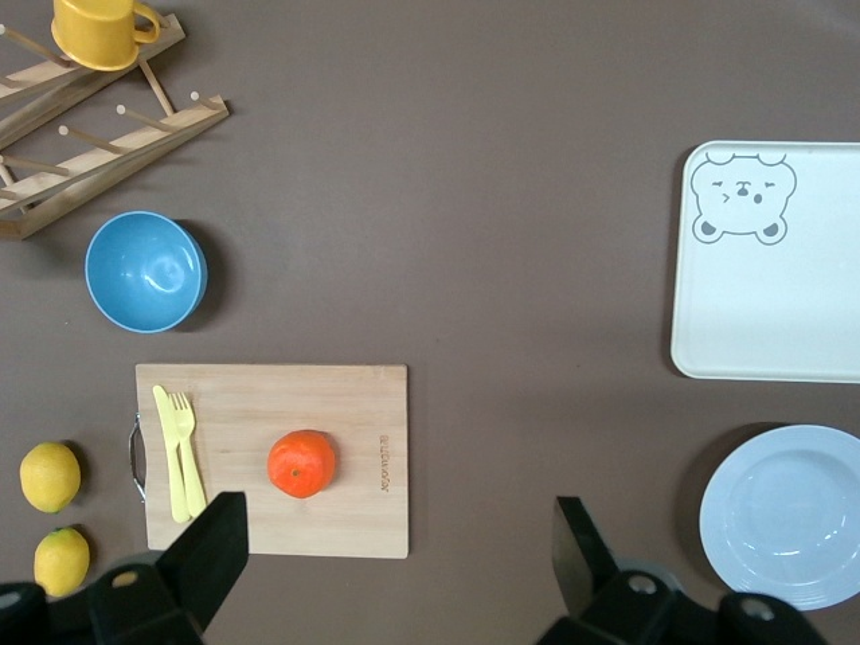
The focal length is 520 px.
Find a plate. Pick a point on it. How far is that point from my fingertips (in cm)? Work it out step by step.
Where the fingertips would meet: at (401, 525), depth ≈ 16.4 cm
Plate: at (769, 229), depth ≈ 57.8 cm
Forward = object depth - fingertip depth = 57.8 - 16.4 = 41.4 cm
Right of the fingertips ≈ 38.5 cm
Down from the fingertips ≈ -17.3 cm
Distance = √(forward² + right² + down²) = √(41.4² + 38.5² + (-17.3)²) = 59.1 cm
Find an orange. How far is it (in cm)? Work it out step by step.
Position in the image: (303, 460)
Edge pixels: (268, 464), (335, 464)
Size in pixels = 335 - 268 = 67 px
Actual size ≈ 7.4 cm
Depth = focal length × actual size / size in pixels = 520 × 7.4 / 67 = 57.4 cm
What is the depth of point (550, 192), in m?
0.590
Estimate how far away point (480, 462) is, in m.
0.626
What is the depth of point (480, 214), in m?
0.596
